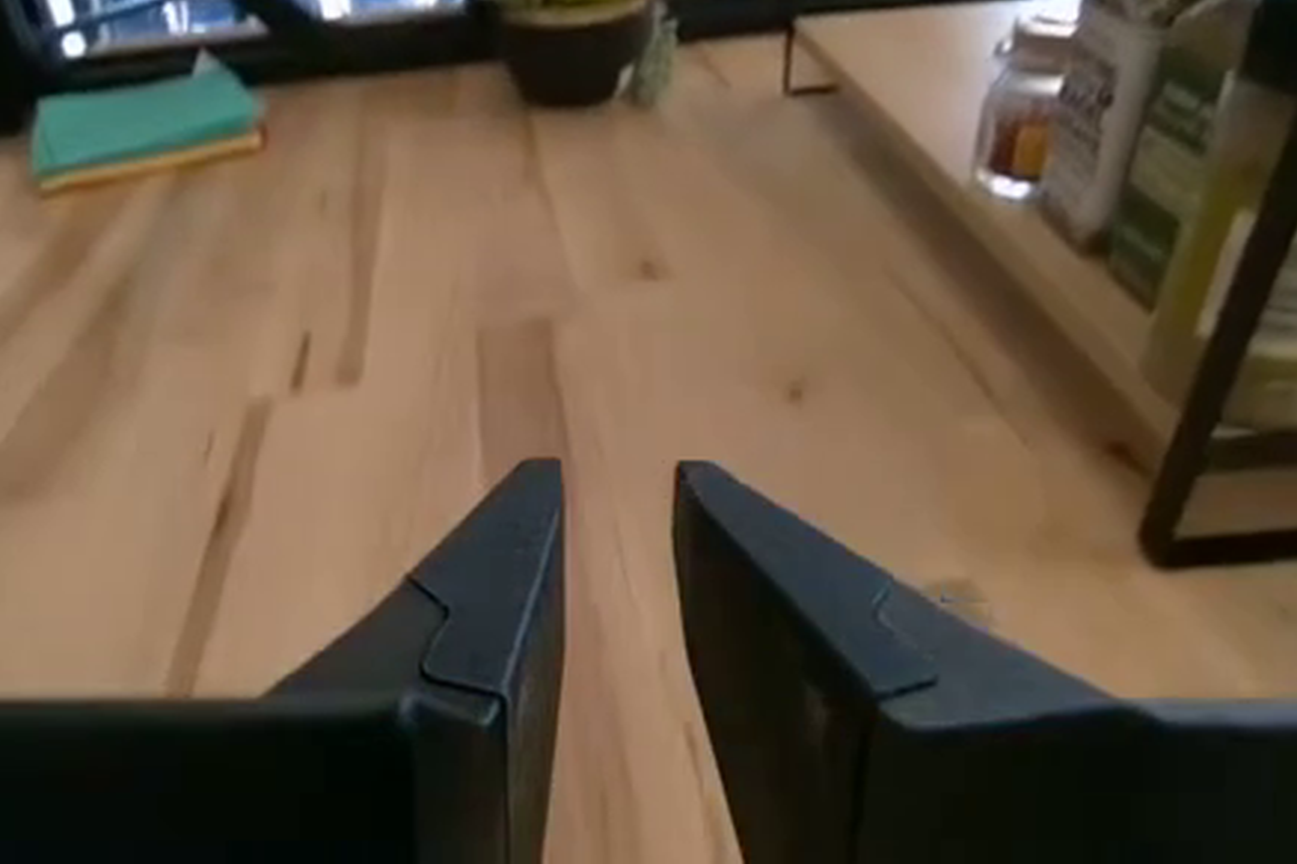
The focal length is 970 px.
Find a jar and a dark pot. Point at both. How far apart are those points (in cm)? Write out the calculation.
Jar: at (1019, 105), depth ≈ 34.7 cm
Dark pot: at (568, 46), depth ≈ 57.1 cm
Offset across the image ≈ 17.9 cm
Depth offset = 57.1 - 34.7 = 22.4 cm
Distance = √(offset across the image² + depth offset²) = √(17.9² + 22.4²) = 28.7 cm
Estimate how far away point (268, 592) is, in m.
0.281
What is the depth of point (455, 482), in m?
0.316
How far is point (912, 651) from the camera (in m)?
0.063
